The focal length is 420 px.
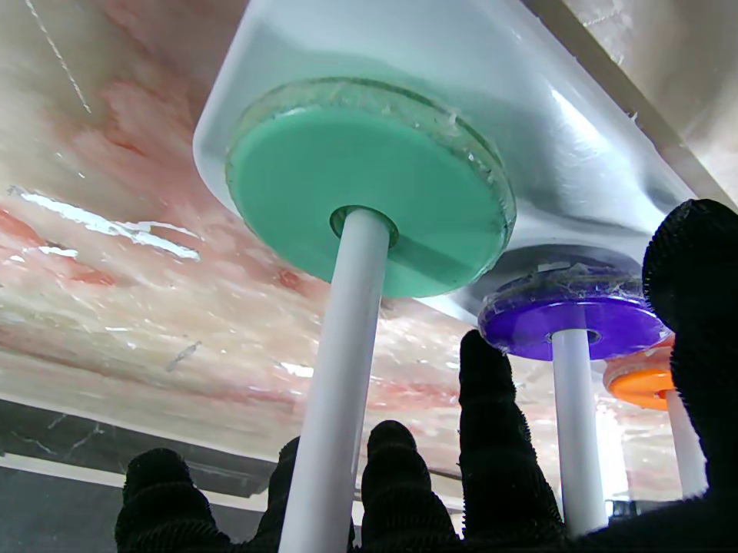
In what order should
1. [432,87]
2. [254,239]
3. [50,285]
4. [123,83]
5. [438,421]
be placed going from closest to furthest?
[432,87] → [123,83] → [254,239] → [50,285] → [438,421]

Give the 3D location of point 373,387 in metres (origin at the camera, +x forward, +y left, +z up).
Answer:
(0.301, -0.004, -0.080)

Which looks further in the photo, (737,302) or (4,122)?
(4,122)

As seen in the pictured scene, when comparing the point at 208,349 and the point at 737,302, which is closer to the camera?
the point at 737,302

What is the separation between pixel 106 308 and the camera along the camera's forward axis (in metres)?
0.236

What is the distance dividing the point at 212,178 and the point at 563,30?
94 mm

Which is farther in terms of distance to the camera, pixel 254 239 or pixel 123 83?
pixel 254 239

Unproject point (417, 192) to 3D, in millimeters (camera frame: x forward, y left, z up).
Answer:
(90, -11, 18)

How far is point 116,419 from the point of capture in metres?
0.491

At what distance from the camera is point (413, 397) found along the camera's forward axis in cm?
30.8

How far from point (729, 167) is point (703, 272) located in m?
0.047

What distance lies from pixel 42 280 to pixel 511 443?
8.78 inches

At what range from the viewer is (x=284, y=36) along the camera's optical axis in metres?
0.076

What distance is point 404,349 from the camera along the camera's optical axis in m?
0.226

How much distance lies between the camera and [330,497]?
0.254ft

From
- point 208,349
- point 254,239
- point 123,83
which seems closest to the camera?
point 123,83

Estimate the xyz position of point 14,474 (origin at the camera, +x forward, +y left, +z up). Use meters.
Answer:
(0.421, 0.335, -0.188)

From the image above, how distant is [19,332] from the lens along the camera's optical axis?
0.300m

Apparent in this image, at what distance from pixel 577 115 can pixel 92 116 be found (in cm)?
11.5

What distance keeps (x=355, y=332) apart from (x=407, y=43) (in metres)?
0.055

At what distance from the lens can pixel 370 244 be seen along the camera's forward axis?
0.313 feet

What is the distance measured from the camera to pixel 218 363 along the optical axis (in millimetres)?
298

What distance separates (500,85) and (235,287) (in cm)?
14.4
